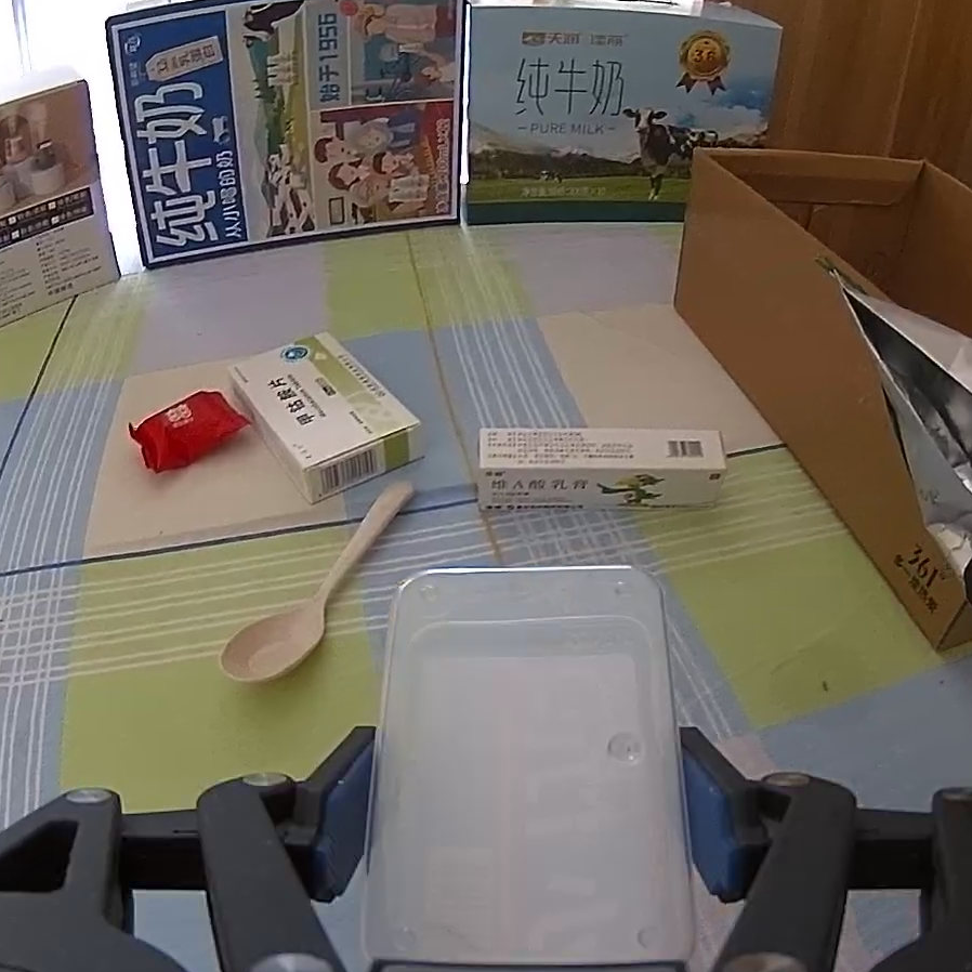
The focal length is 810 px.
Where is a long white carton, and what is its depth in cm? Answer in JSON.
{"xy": [602, 471], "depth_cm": 39.6}
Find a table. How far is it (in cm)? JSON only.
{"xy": [37, 617], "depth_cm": 34.9}
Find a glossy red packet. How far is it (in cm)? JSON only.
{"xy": [188, 428], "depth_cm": 42.3}
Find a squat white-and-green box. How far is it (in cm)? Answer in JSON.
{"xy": [326, 417], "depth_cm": 42.7}
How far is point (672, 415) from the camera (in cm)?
48.4
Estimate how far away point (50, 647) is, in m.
0.34
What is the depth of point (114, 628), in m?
0.35
